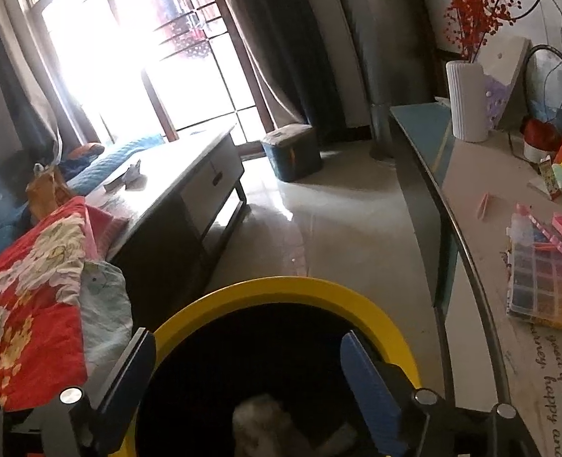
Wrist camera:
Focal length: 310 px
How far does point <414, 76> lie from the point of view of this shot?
It's 132.4 centimeters away.
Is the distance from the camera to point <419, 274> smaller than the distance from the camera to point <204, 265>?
yep
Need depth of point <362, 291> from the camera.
Around 94.1 centimeters.
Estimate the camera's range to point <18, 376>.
19.2 centimeters, roughly.
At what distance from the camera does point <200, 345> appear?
That's 30.8 centimeters.
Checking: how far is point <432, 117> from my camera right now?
Close to 81.7 centimeters.
